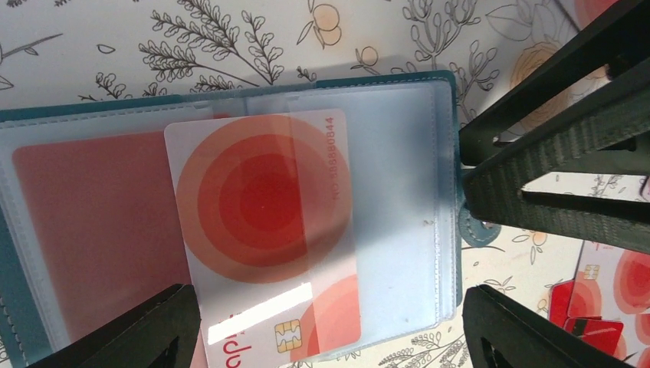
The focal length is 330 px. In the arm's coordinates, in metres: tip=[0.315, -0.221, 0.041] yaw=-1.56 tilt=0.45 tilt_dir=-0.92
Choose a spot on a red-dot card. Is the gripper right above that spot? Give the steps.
Red-dot card: pixel (261, 222)
Where the gripper would land: (312, 275)
Offset right in the picture ≈ -0.016 m
Offset up in the picture ≈ 0.021 m
Picture right, in the arm's axes = (cos(yaw), sin(yaw)) = (cos(-1.56), sin(-1.56)) = (0.011, -1.000)
Picture up, in the arm's axes = (-sin(yaw), cos(yaw)) = (1.000, 0.011)
Move = offset right · picture right + offset up · picture up = -0.016 · (0.011, -1.000) + 0.021 · (1.000, 0.011) = (0.021, 0.016) m
Target = tip + move = (0.315, -0.221) + (0.021, 0.016) = (0.336, -0.205) m
Distance to move = √(0.021² + 0.016²) = 0.026 m
Lined up (within 0.02 m)? 0.026 ≥ 0.02, so no
